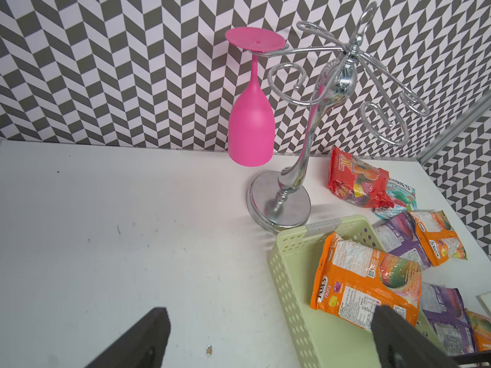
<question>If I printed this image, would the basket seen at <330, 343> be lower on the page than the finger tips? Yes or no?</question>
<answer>yes</answer>
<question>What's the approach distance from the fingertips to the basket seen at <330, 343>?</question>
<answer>15.5 cm</answer>
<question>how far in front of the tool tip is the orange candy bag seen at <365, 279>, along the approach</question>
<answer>21.2 cm</answer>
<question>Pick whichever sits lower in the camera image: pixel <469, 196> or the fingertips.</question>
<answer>the fingertips</answer>
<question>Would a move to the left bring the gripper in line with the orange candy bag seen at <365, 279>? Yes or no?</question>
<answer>no</answer>
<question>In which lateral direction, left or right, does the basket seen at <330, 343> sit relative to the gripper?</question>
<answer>right</answer>
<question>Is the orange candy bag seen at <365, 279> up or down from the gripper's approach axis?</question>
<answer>down</answer>
